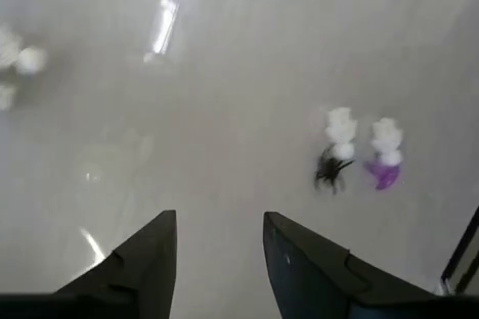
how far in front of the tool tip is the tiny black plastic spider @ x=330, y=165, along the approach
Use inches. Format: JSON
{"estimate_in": 4.8}
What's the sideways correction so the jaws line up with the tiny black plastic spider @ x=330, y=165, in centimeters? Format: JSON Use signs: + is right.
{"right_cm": 8.6}
